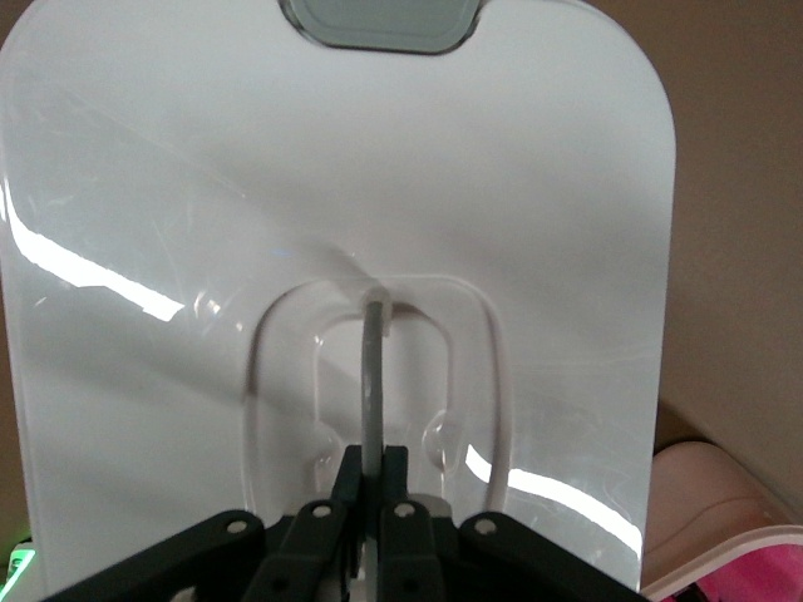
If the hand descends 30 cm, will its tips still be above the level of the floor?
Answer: No
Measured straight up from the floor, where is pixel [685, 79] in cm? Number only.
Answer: 0.0
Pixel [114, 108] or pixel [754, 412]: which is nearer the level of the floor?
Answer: pixel [754, 412]
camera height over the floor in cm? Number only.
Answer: 36.4
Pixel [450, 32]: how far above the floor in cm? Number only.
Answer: 15.8
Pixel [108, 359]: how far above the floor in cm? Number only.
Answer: 19.8
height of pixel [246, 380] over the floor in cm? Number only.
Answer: 19.4
